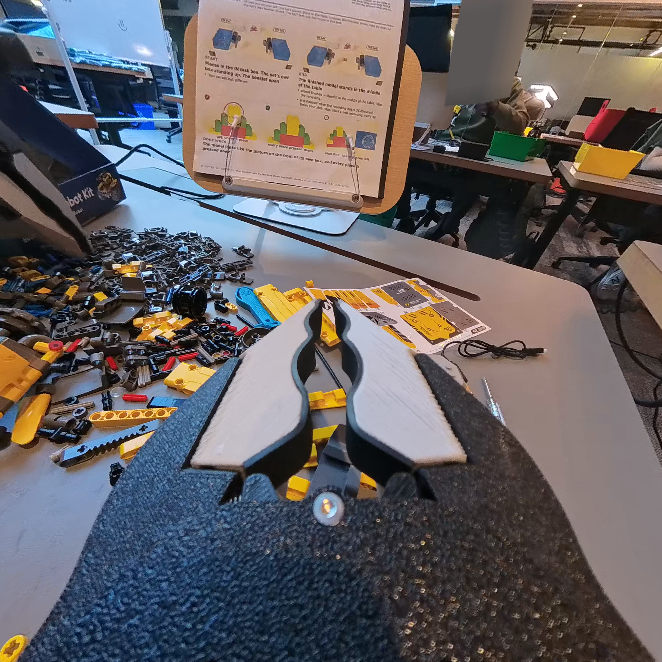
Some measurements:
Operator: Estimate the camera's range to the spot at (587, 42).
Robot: Estimated at 4.07 metres.
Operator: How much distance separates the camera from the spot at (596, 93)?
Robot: Its depth is about 4.15 metres.
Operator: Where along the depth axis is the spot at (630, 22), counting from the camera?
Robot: It's about 3.82 metres away.
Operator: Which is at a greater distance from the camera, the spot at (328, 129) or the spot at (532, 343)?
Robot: The spot at (328, 129) is deeper.
